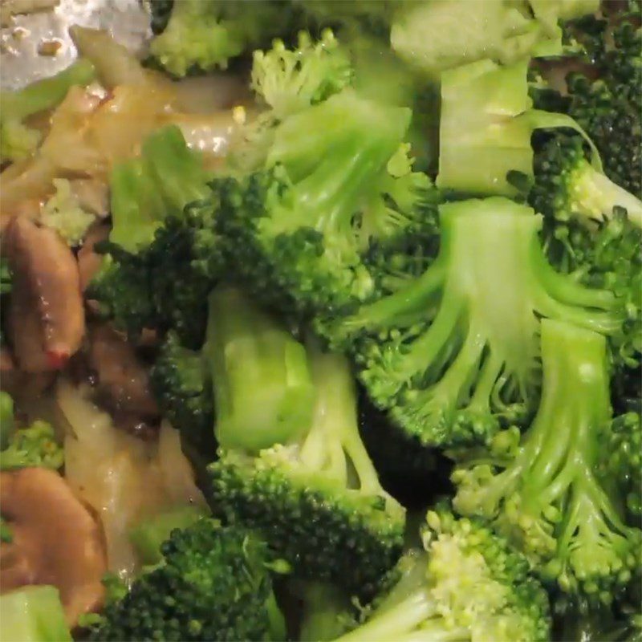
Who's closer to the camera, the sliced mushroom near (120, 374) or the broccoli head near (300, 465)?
broccoli head
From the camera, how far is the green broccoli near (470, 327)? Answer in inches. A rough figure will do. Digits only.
10
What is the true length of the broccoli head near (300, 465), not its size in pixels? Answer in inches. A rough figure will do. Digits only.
2
